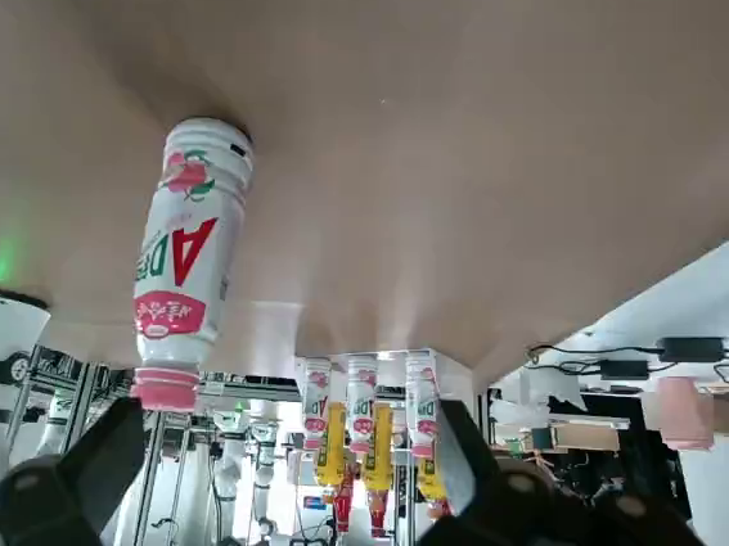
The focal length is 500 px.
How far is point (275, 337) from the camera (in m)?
0.995
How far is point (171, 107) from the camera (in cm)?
35.5
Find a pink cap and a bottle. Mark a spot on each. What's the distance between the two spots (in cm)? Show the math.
Pink cap: at (161, 388), depth ≈ 30.1 cm
Bottle: at (196, 212), depth ≈ 32.9 cm
Difference in the image plane ≈ 10.9 cm
Depth difference = 32.9 − 30.1 = 2.8 cm
Total distance = √(difference in the image plane² + depth difference²) = √(10.9² + 2.8²) = 11.3 cm
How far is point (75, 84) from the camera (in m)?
0.340
